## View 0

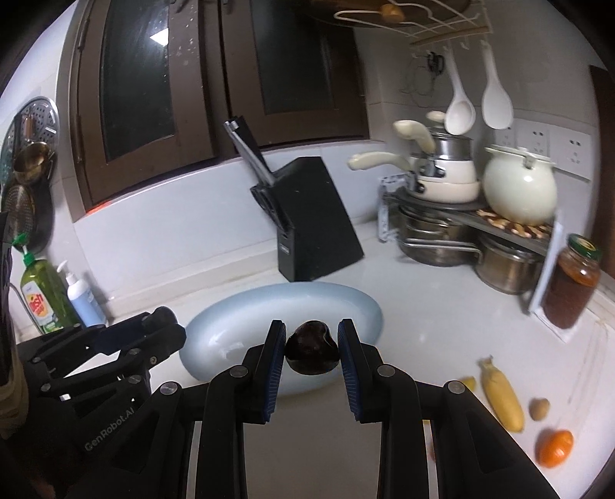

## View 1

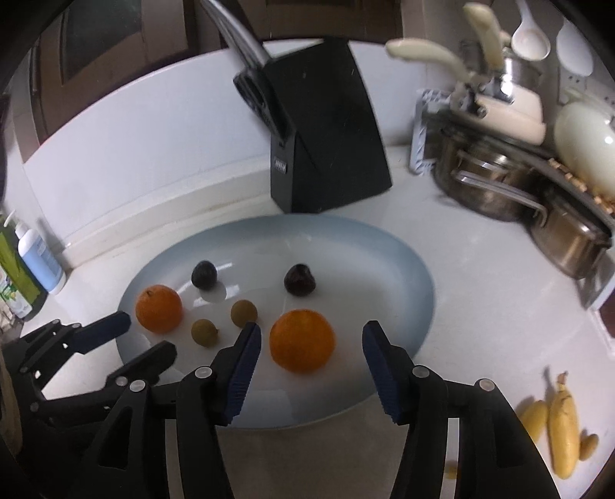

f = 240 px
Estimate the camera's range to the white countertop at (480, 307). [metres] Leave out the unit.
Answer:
0.188
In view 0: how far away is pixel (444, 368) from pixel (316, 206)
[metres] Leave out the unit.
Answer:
0.324
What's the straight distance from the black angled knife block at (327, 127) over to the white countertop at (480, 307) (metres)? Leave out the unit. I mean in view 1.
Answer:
0.251
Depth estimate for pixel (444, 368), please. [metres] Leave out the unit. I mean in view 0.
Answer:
0.247
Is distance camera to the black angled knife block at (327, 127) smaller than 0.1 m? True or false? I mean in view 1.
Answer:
false
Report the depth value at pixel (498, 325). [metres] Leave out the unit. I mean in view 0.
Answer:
0.279
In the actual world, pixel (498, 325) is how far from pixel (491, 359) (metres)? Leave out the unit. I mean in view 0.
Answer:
0.075
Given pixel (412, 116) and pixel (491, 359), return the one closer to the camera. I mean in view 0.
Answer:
pixel (491, 359)
